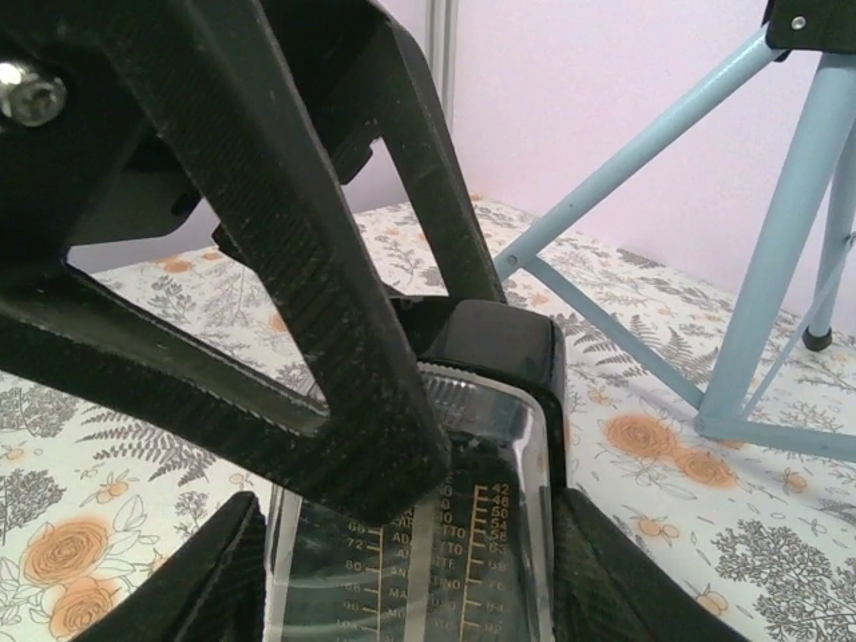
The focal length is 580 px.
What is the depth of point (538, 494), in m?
0.08
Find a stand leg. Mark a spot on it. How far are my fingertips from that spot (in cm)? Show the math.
Where the fingertips would meet: pixel (414, 530), depth ≈ 9.5 cm
Stand leg: pixel (843, 76), depth ≈ 22.2 cm
Ahead = object depth − fingertip depth = 22.2 − 9.5 = 12.7 cm
Right of the fingertips ≈ 17.0 cm
Down from the fingertips ≈ -13.1 cm
Straight-line distance = √(ahead² + right² + down²) = √(12.7² + 17.0² + (-13.1)²) = 24.9 cm
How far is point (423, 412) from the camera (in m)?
0.07
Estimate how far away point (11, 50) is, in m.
0.06
